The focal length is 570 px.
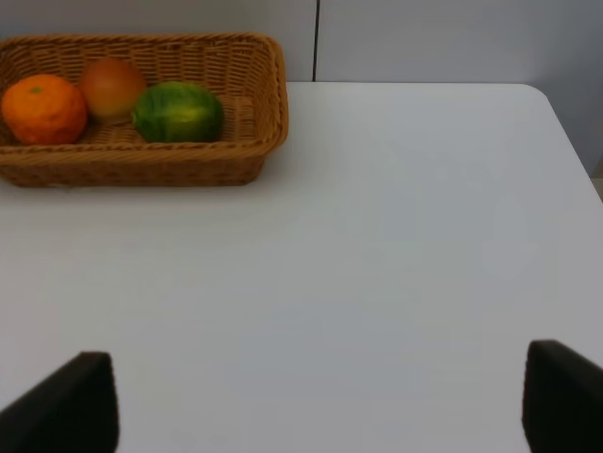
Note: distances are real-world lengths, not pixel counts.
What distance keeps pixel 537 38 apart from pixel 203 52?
0.374 metres

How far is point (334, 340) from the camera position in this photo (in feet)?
1.410

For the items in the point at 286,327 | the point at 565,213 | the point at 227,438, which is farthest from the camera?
the point at 565,213

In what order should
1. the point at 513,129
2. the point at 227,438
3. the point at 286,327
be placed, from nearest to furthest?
the point at 227,438
the point at 286,327
the point at 513,129

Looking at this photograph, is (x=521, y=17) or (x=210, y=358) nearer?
(x=210, y=358)

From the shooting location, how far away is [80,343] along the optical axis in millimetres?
422

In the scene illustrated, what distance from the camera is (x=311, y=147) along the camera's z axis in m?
0.592

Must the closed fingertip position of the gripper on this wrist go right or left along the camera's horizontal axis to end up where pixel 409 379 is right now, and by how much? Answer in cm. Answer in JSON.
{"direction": "right", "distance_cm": 7.3}

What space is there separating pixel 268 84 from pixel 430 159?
0.598ft

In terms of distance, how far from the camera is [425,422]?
0.387 m

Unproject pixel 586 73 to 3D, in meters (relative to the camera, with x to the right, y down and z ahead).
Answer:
(0.339, -0.186, 0.679)

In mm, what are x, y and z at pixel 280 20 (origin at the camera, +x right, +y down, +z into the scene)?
(-22, -230, 625)

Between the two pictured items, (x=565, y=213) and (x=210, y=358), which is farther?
(x=565, y=213)

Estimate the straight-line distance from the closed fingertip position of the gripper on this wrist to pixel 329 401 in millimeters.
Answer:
290

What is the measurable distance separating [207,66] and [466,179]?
0.304m

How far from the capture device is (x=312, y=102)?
0.650 m

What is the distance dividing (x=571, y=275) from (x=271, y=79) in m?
0.331

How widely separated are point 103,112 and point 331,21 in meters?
0.262

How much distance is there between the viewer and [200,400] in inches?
15.49

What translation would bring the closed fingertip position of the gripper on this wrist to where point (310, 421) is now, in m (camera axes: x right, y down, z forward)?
(0.002, 0.098, 0.266)

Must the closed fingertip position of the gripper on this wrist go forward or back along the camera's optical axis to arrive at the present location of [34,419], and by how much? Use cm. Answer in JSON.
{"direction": "back", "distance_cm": 3.0}

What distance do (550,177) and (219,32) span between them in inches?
14.77

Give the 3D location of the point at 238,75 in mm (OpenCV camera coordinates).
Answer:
(-69, -172, 635)

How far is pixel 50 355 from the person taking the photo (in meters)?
0.415

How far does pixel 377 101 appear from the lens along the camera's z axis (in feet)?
2.148

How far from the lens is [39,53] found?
23.82 inches
